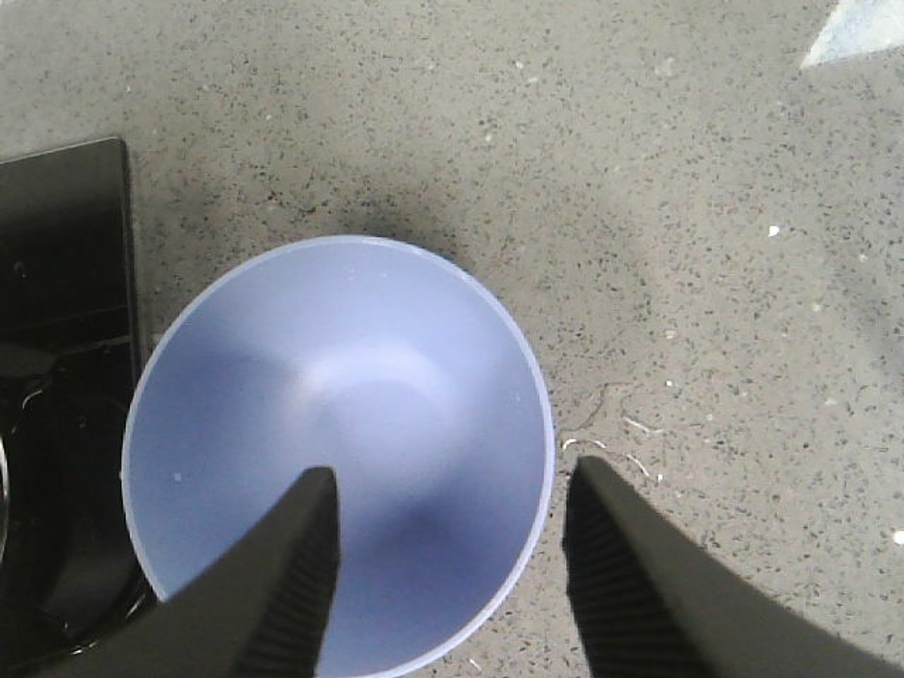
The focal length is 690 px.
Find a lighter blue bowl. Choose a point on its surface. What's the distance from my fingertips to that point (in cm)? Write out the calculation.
Where the fingertips would meet: at (461, 512), depth: about 11.7 cm
Lighter blue bowl: at (353, 353), depth: about 30.6 cm
Ahead = object depth - fingertip depth = 30.6 - 11.7 = 18.9 cm
Right of the fingertips: about -4.7 cm
Down from the fingertips: about -1.9 cm
Distance = sqrt(ahead^2 + right^2 + down^2) = sqrt(18.9^2 + (-4.7)^2 + (-1.9)^2) = 19.6 cm
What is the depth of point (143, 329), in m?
0.334
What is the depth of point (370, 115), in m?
0.349
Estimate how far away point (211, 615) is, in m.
0.072
